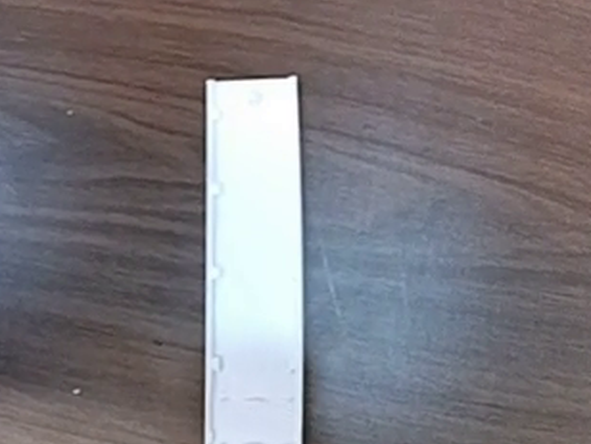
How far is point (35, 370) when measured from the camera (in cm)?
19.4

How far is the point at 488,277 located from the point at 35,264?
0.477 feet

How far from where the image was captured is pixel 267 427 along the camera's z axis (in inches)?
7.40

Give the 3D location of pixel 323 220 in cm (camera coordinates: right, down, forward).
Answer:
(0.9, -0.1, 20.2)

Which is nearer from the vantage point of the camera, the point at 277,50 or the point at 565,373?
the point at 565,373

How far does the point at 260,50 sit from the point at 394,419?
126 mm

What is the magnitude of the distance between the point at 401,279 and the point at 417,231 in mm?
16

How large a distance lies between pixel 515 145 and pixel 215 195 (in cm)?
9.9

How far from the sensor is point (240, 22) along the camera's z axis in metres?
0.22

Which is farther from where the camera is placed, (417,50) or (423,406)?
(417,50)

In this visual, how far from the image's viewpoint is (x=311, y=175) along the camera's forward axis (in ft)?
0.67

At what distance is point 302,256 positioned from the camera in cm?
20.0

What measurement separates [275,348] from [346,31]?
107 millimetres

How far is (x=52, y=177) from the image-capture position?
0.21m

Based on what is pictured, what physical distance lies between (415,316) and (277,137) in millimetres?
70

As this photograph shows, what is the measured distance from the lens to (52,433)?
0.623ft

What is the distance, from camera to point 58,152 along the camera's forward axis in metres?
0.21

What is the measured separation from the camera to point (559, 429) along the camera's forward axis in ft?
0.62

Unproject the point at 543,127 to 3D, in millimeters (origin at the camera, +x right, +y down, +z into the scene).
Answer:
(84, -32, 208)

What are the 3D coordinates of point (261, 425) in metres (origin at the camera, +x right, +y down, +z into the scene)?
(-0.009, 0.061, 0.188)
